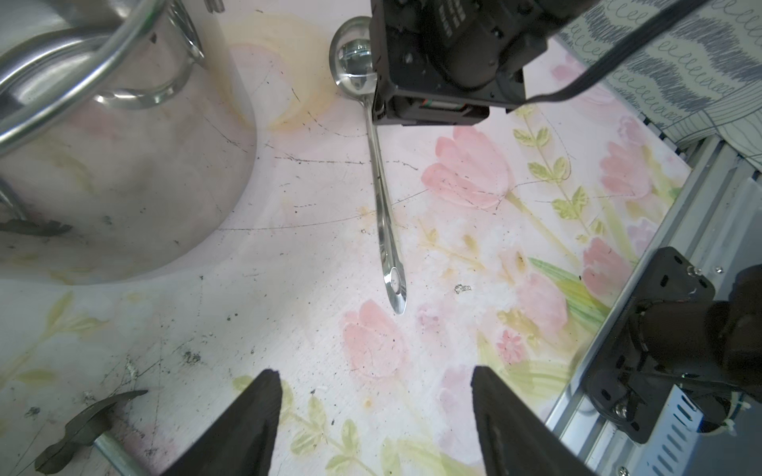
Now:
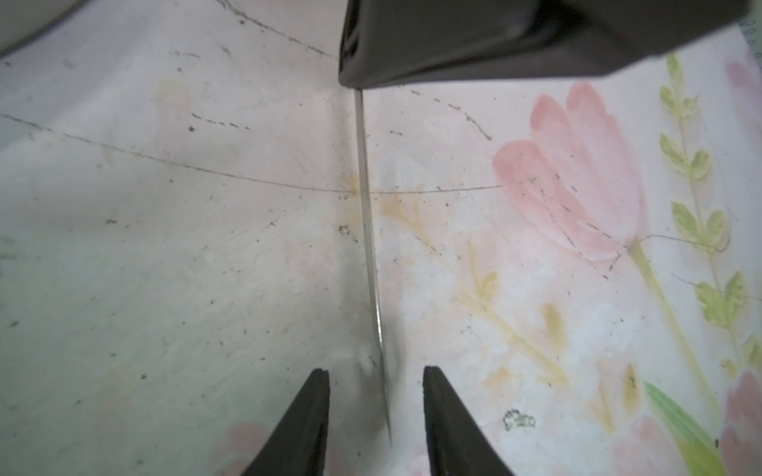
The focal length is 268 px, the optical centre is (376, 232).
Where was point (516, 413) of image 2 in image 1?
[460, 286]
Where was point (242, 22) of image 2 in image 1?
[299, 162]
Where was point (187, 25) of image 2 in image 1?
[281, 173]
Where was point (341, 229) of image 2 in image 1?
[362, 231]
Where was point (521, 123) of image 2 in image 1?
[431, 155]
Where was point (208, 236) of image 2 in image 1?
[314, 249]
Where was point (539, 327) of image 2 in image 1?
[463, 246]
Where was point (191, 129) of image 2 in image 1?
[295, 212]
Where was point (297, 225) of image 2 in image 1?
[344, 235]
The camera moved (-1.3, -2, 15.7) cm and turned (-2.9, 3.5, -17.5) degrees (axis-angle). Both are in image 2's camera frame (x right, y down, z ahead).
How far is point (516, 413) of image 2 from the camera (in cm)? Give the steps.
Match in image 1: (460, 286)
Lens distortion: small, but non-square pixels can throw off triangulation
Depth by eye ~ 12.4 cm
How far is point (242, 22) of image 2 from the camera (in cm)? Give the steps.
Match in image 1: (299, 162)
Lens distortion: small, but non-square pixels can throw off triangulation
Depth by eye ~ 11.6 cm
